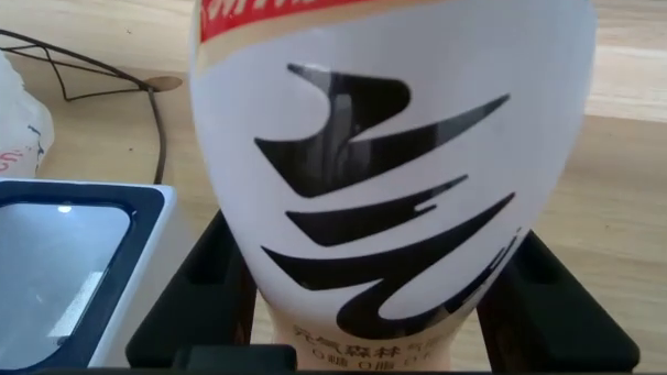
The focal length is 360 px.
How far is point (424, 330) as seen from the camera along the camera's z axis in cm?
7.9

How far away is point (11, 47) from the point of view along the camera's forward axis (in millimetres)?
434

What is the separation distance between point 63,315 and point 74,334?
0.01 m

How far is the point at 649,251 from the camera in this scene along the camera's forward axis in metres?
0.24

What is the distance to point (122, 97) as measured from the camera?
0.40 meters

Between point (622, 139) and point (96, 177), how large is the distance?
47.7cm

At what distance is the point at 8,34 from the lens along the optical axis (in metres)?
0.42

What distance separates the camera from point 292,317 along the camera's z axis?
83 millimetres

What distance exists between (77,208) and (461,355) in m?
0.20

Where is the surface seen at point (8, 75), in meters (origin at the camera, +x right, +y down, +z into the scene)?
(-0.250, -0.086, 0.277)

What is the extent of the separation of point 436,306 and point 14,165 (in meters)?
0.30

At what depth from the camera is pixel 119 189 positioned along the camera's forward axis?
16.8 centimetres

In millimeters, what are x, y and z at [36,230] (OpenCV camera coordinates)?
(-126, 18, 152)

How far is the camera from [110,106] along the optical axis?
387 mm

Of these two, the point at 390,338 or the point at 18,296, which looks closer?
the point at 390,338

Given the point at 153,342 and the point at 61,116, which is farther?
the point at 61,116
